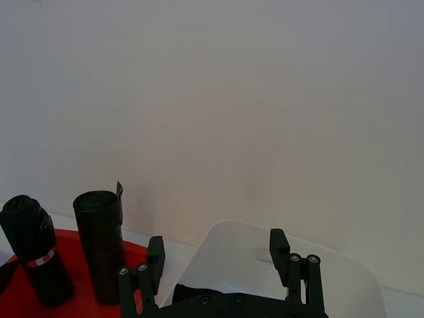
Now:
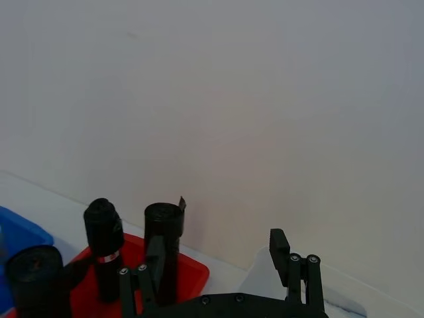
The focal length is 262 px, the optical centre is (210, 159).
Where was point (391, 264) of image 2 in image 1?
[333, 219]
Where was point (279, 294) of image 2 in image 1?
[232, 265]
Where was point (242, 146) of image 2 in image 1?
[178, 120]
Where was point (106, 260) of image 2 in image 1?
[38, 263]
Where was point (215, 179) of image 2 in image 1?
[155, 158]
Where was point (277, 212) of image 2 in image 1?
[223, 185]
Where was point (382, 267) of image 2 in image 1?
[325, 223]
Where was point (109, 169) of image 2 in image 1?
[38, 161]
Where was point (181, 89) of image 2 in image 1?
[102, 63]
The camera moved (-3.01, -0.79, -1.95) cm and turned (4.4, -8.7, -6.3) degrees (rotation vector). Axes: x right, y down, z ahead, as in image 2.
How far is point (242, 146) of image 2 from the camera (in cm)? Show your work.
Match in image 1: (178, 120)
Lens distortion: small
With the camera's turn undone = (178, 120) rotated by (-4.4, 8.7, 6.3) degrees = (221, 139)
Disparity in x = 221 - 242 = -21 px
Pixels from centre = 221 - 210 = 11 px
Depth = (focal length * move right - pixels from centre * move ahead) / disparity = (262 * (-3.01) - 11 * (-1.95)) / (-21) = (-788.62 - (-21.45)) / (-21) = -767.17 / (-21) = 36.5 cm
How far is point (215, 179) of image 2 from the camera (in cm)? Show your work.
Match in image 1: (155, 158)
Lens distortion: small
With the camera's turn undone = (155, 158) rotated by (-4.4, 8.7, 6.3) degrees = (195, 174)
Disparity in x = 195 - 215 = -20 px
Pixels from centre = 195 - 210 = -15 px
Depth = (focal length * move right - pixels from centre * move ahead) / disparity = (262 * (-3.01) - (-15) * (-1.95)) / (-20) = (-788.62 - 29.25) / (-20) = -817.87 / (-20) = 40.9 cm
